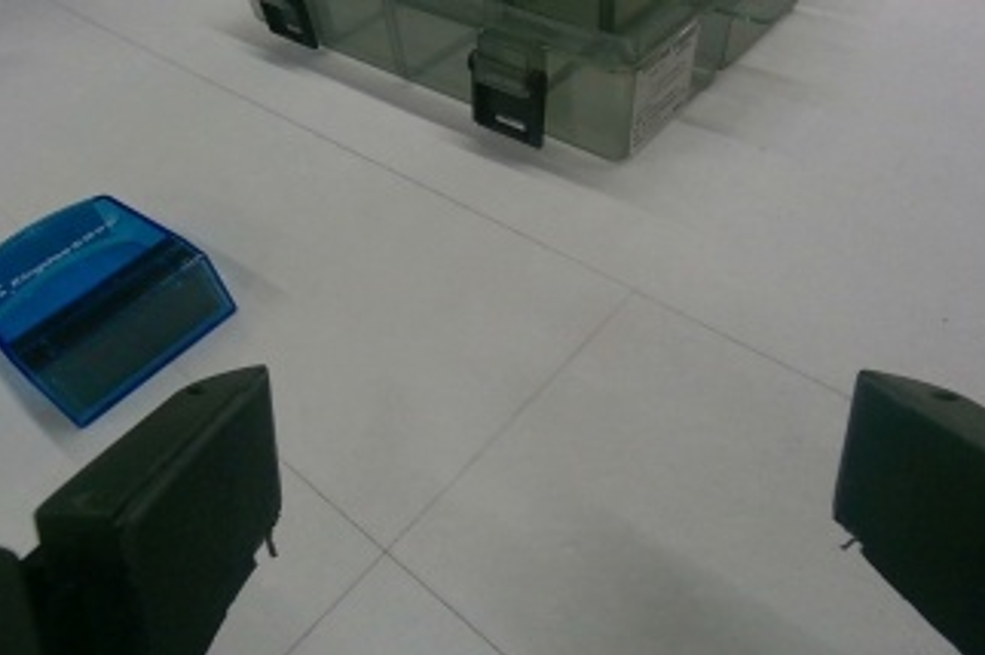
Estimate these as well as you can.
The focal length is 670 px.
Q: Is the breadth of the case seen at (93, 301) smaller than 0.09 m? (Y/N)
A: Y
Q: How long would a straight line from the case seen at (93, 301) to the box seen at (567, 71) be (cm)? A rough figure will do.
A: The distance is about 14 cm.
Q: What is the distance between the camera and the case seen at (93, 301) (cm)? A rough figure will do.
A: That's 16 cm.
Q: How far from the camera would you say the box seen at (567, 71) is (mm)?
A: Around 192 mm.
